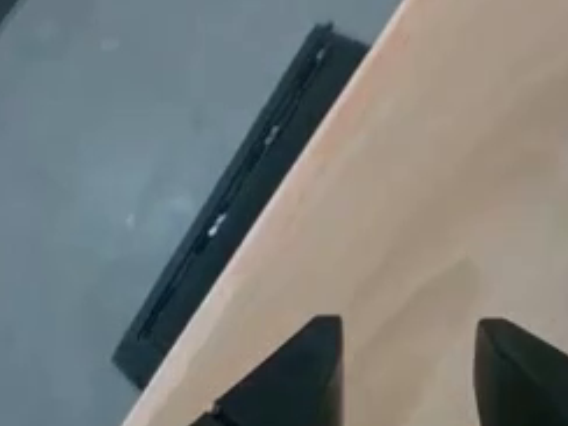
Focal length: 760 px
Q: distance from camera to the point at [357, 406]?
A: 10.5 in
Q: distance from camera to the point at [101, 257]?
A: 50.8 in
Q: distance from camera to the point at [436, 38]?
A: 11.9 in
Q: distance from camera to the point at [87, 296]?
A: 50.1 in
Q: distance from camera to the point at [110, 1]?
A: 58.0 in
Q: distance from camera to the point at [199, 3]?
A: 56.1 in
